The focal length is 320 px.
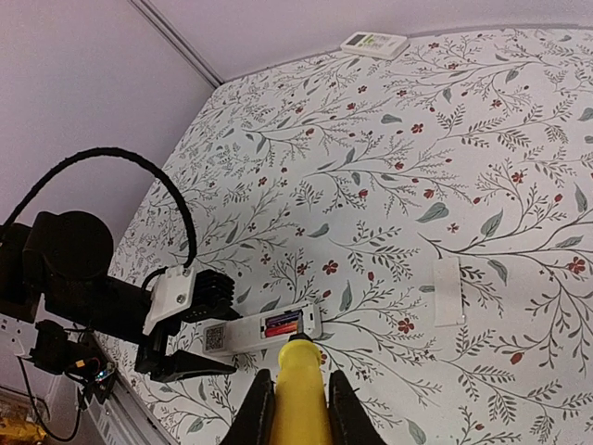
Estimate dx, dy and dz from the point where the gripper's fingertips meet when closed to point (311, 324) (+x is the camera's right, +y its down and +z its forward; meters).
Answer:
(0.012, 0.047, 0.201)

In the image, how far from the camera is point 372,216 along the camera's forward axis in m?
0.334

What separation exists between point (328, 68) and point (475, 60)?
10.95 inches

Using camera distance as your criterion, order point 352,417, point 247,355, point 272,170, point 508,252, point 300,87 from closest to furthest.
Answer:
point 352,417 → point 508,252 → point 247,355 → point 272,170 → point 300,87

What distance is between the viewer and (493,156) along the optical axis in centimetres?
28.5

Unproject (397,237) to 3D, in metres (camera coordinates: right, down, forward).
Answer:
(0.099, 0.017, 0.306)

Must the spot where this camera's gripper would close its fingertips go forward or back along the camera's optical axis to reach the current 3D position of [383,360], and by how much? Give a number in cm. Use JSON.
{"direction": "forward", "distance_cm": 15.8}

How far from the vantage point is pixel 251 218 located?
0.441 m

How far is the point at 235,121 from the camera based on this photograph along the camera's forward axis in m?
0.631

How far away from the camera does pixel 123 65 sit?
0.653m

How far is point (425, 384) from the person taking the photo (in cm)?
22.0

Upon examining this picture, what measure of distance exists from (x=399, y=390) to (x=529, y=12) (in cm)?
56.4

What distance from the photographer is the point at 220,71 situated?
821 mm

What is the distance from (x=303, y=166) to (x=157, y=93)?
55.6 cm

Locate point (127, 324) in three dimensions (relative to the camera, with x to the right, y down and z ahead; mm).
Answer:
(-157, 95, 251)

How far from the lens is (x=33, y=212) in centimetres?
53.8

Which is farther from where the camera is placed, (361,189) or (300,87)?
(300,87)

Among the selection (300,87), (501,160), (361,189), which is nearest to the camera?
(501,160)

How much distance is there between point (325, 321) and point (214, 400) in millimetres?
165

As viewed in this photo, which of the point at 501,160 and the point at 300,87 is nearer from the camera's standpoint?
the point at 501,160

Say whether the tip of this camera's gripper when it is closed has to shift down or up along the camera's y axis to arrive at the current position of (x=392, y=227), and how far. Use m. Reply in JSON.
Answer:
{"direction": "up", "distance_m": 0.045}

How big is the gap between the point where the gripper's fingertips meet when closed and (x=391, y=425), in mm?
185

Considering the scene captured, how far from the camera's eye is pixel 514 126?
0.284m

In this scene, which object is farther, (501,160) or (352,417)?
(501,160)

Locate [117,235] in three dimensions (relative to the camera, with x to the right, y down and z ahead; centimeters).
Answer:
(-45.6, 3.6, 70.9)

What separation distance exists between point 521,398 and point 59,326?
64.6cm

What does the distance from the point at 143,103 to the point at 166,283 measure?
641 millimetres
